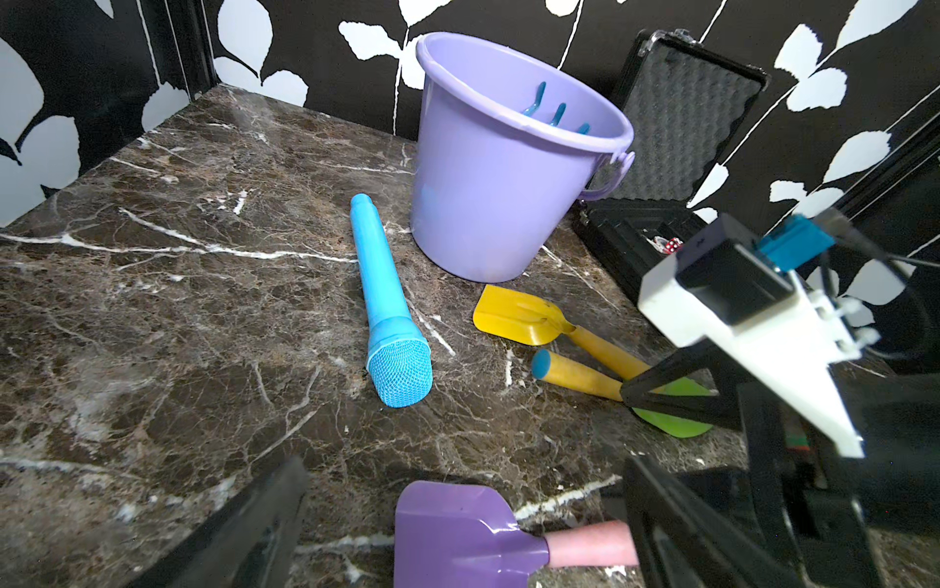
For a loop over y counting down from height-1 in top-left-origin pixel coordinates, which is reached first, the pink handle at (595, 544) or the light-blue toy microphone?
The pink handle.
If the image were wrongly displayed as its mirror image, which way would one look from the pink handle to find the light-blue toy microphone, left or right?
Right.
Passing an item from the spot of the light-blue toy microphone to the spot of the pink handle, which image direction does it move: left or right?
Right.
